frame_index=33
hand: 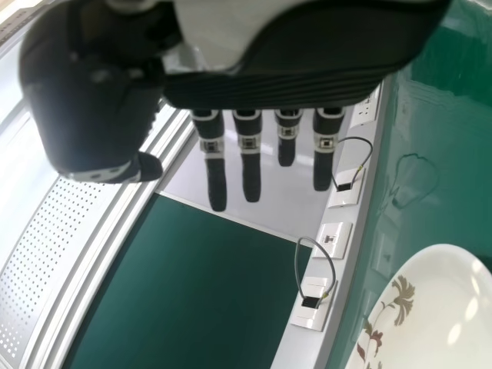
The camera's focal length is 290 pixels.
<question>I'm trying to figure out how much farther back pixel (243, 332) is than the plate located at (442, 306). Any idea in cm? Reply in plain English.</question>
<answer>That's about 44.3 cm.</answer>
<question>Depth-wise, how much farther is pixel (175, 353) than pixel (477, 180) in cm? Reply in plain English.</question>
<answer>Roughly 39.8 cm.</answer>
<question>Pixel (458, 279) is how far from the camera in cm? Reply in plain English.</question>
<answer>About 15.3 cm from the camera.</answer>
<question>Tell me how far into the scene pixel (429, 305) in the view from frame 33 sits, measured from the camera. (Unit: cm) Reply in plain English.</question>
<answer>19.4 cm or so.</answer>
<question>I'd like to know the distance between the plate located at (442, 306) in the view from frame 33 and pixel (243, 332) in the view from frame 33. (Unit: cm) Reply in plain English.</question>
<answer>Straight line: 54.7 cm.</answer>
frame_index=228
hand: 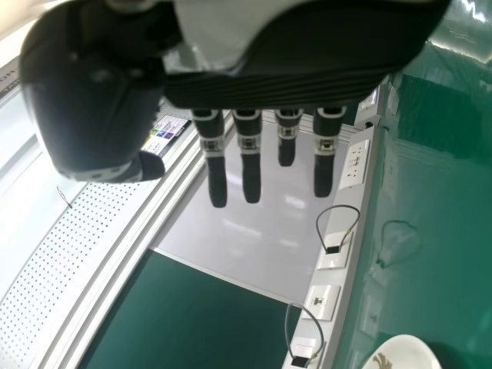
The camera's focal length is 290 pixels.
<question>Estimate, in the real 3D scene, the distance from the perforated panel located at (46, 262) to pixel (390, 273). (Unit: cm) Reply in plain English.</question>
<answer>That's roughly 97.3 cm.</answer>
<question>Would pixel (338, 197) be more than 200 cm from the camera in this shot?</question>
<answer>No.</answer>
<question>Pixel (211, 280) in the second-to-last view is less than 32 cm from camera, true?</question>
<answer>No.</answer>
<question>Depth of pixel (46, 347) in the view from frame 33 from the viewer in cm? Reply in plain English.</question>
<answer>That's 54.4 cm.</answer>
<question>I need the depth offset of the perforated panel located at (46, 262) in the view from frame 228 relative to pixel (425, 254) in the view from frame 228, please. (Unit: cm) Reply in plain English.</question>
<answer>About 45.2 cm.</answer>
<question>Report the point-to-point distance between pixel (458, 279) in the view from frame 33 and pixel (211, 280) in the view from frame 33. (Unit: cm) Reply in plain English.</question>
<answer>About 61.9 cm.</answer>
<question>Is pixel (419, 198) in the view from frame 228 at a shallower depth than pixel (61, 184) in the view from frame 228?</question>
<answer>Yes.</answer>
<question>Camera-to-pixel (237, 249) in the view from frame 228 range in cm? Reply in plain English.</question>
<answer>Around 84.4 cm.</answer>
